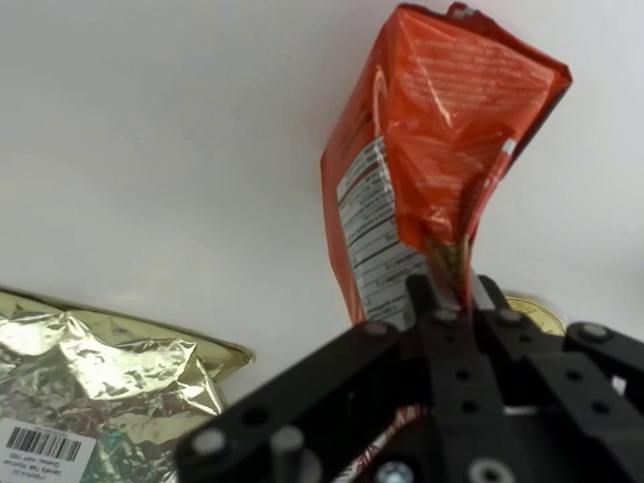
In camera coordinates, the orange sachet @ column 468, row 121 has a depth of 15 cm.
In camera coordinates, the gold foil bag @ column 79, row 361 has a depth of 37 cm.
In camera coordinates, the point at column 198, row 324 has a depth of 40 cm.
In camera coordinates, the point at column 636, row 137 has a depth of 24 cm.
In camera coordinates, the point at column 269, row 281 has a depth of 35 cm.
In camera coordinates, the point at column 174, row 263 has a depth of 34 cm.
